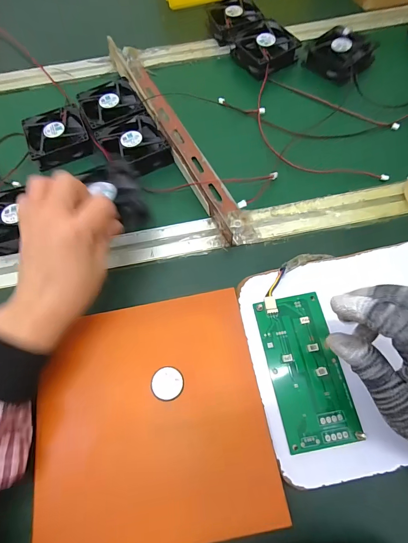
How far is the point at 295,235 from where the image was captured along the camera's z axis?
0.372m

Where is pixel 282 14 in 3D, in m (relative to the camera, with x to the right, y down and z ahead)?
(0.151, -0.493, 0.607)

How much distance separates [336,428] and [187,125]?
0.500 m

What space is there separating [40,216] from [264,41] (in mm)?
438

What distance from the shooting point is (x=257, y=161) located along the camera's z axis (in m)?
0.552

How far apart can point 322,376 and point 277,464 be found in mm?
84

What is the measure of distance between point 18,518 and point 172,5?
732mm

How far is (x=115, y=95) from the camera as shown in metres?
0.451

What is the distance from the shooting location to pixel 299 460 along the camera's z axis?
0.878 ft

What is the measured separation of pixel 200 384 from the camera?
297mm

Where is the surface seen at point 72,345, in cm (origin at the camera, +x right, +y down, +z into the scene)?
(-12.2, 6.8, 29.5)

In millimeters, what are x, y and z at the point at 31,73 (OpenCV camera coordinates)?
(-290, -333, 532)

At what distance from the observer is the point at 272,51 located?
480 millimetres

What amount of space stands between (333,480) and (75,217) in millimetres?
302

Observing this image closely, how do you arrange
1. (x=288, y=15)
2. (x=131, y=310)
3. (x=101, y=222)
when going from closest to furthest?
(x=101, y=222)
(x=131, y=310)
(x=288, y=15)

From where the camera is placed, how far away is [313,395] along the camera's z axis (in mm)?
284

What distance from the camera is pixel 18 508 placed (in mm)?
256

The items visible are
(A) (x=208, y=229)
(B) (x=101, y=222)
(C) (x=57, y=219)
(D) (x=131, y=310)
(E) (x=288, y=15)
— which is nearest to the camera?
(C) (x=57, y=219)

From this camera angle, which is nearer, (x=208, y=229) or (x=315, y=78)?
(x=208, y=229)

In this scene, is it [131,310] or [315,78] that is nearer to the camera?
[131,310]

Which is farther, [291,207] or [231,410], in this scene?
[291,207]

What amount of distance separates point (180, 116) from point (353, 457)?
1.742 ft

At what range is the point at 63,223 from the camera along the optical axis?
10.06 inches
